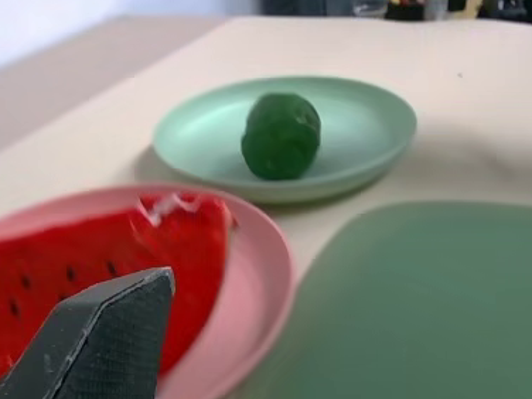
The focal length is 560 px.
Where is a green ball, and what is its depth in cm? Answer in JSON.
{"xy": [282, 137], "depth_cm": 36.7}
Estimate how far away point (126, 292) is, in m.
0.083
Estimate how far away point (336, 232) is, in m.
0.317
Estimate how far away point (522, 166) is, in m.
0.368
